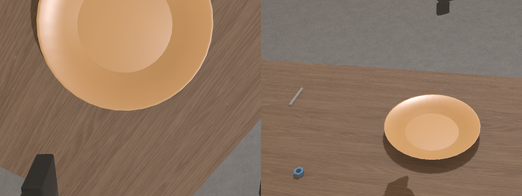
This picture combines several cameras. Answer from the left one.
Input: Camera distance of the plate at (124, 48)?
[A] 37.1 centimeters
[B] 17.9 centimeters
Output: A
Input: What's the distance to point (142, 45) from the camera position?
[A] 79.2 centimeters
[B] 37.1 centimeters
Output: B
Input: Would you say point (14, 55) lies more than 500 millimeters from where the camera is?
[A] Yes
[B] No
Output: B
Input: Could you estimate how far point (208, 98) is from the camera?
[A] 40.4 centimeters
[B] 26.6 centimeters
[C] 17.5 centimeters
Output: A
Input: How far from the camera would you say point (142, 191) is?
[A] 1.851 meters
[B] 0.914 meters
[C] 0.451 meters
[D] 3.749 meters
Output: C
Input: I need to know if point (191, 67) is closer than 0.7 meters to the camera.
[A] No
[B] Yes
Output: B
